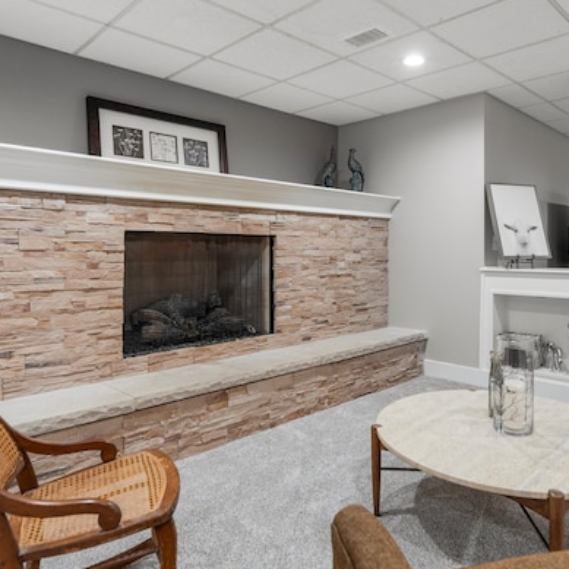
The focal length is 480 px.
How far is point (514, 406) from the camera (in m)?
1.968
